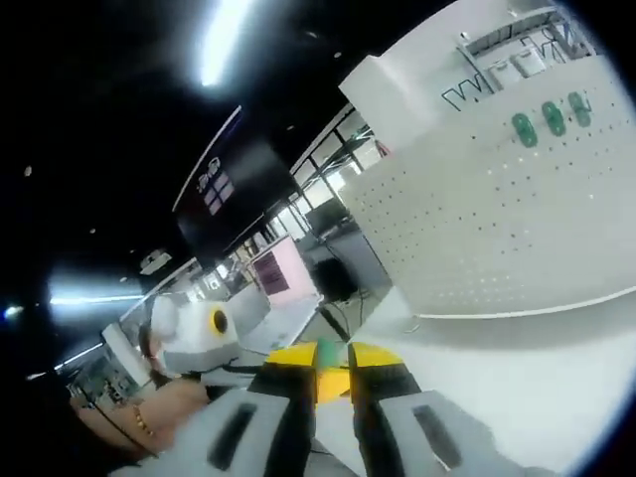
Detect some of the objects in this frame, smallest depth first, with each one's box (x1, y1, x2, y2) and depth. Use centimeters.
- black wall-mounted screen: [175, 113, 296, 268], 57.1 cm
- black computer monitor: [305, 198, 349, 236], 303.3 cm

